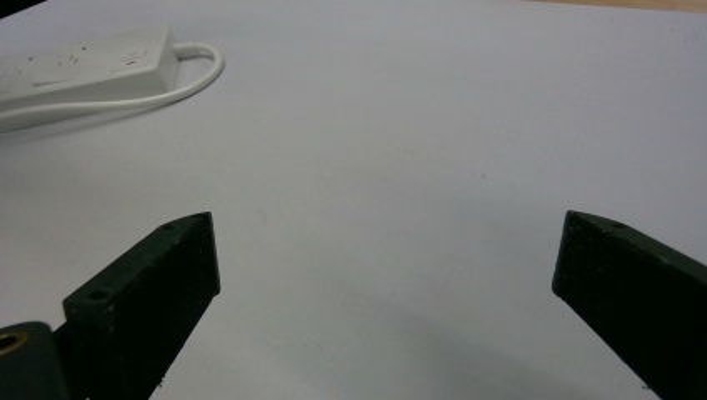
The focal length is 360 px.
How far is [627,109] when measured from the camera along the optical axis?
0.211 meters

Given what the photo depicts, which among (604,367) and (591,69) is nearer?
(604,367)

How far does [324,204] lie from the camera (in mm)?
189

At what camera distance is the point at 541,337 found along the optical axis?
132 mm

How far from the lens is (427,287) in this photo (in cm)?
15.1

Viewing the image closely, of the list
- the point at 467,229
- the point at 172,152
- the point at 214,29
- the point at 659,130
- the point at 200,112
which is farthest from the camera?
the point at 214,29

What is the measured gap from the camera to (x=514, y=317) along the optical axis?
0.138 m

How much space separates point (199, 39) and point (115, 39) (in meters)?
0.071

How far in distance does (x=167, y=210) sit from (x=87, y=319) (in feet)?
0.506

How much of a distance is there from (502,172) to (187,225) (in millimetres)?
158

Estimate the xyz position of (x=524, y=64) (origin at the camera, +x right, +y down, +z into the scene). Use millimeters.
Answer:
(122, -96, 256)

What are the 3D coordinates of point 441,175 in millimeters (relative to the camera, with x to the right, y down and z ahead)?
(47, -13, 193)

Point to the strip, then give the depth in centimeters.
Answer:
[92,62], 28.3 centimeters

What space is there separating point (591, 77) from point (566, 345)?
0.189m

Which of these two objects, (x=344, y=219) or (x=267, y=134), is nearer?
(x=344, y=219)

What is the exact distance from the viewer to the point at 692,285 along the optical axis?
0.196 ft

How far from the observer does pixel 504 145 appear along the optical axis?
7.98 inches

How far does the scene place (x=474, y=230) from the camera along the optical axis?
0.548 feet
